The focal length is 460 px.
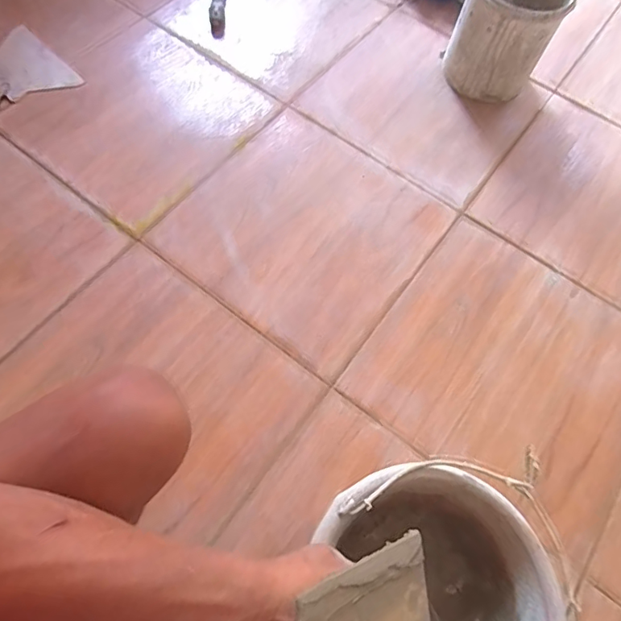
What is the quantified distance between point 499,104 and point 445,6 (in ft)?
0.898

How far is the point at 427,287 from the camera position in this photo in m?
0.749

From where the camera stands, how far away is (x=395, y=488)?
49.1 centimetres

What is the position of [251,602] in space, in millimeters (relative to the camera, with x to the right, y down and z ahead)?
(-38, 188, 308)

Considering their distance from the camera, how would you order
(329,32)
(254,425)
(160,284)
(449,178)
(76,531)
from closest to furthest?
1. (76,531)
2. (254,425)
3. (160,284)
4. (449,178)
5. (329,32)

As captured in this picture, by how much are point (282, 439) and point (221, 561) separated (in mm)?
333

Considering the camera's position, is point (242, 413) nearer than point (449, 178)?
Yes

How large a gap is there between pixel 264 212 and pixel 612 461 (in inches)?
24.98

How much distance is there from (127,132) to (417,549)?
784 millimetres

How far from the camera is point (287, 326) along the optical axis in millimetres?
711

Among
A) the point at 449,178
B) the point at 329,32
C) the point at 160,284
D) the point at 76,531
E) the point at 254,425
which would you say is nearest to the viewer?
the point at 76,531

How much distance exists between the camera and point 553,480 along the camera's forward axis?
64.5 centimetres

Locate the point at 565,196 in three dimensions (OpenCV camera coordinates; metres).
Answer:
(0.454, -0.205, 0.829)

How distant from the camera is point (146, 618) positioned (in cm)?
29.2

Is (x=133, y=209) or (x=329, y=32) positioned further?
(x=329, y=32)

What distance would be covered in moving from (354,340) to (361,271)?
119mm

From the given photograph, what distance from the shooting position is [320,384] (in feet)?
2.245

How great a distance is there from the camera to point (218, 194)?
2.599 ft

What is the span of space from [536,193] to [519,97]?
227mm

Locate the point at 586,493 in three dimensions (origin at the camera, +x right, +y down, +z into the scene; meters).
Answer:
(0.370, 0.244, 0.641)

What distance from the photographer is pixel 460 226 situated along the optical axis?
795 millimetres

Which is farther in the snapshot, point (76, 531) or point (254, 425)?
point (254, 425)

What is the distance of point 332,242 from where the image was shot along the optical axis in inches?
30.33
